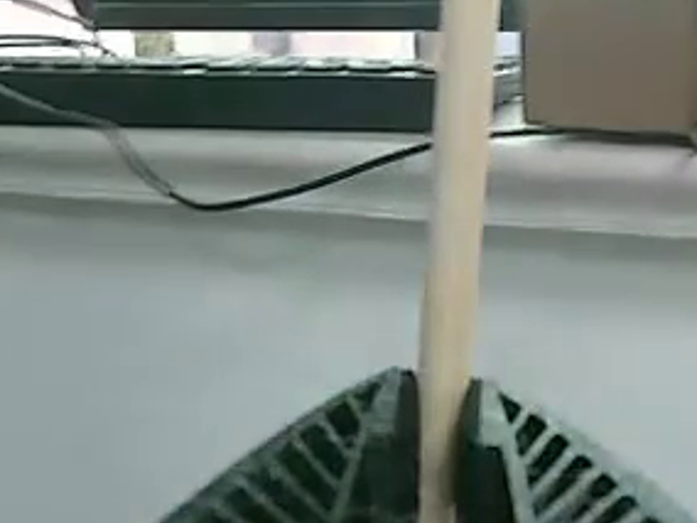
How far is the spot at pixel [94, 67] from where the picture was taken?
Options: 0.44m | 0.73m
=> 0.44m
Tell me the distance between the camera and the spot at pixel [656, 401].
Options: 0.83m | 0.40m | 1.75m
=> 0.40m
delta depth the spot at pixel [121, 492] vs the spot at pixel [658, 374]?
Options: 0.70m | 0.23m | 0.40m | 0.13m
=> 0.13m
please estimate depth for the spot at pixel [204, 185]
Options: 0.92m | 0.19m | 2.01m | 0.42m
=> 0.42m
